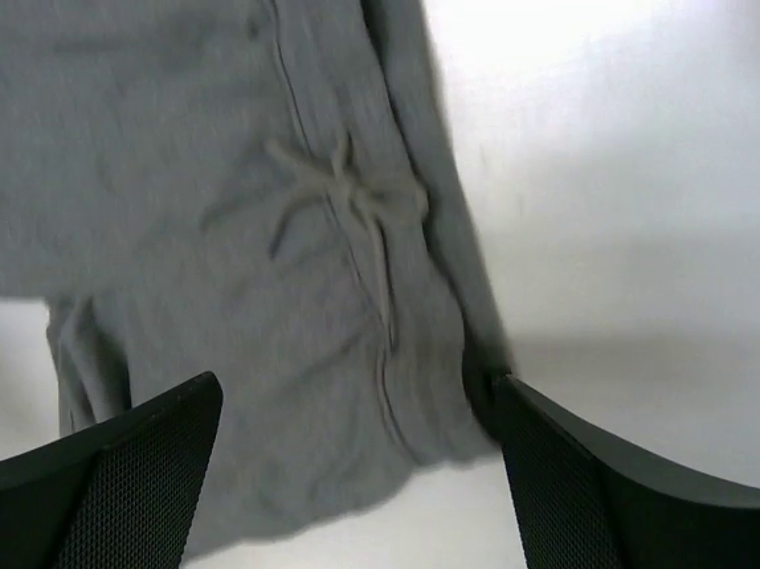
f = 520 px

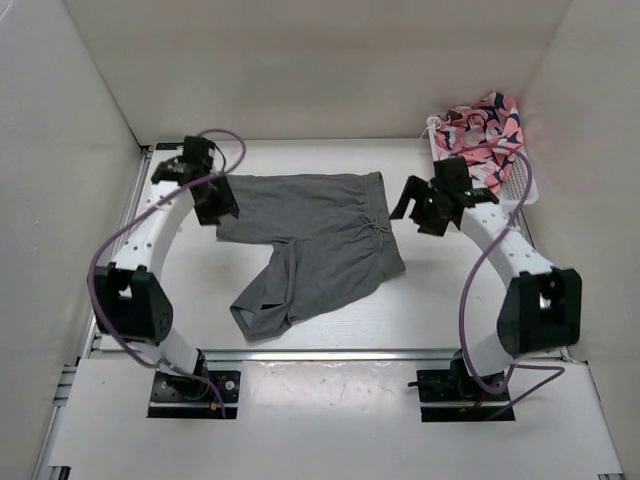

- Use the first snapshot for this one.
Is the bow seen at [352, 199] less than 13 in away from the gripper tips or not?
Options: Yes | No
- Yes
